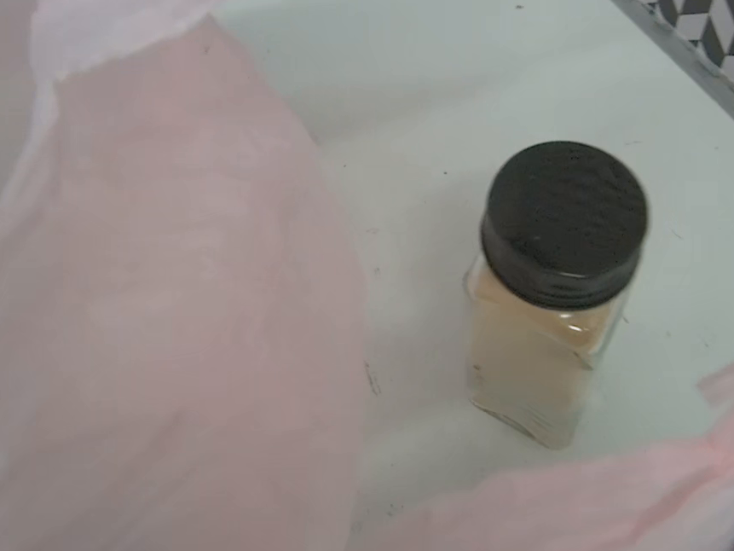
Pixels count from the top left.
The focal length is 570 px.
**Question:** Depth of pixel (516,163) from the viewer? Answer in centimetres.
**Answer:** 15.6 cm

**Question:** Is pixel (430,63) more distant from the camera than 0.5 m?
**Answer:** no

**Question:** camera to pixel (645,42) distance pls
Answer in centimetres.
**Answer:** 35.4 cm

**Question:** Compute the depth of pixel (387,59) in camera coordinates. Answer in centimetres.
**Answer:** 34.8 cm

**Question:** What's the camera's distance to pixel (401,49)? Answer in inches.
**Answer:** 13.9 in

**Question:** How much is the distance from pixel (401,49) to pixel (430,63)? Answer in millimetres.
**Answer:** 22 mm

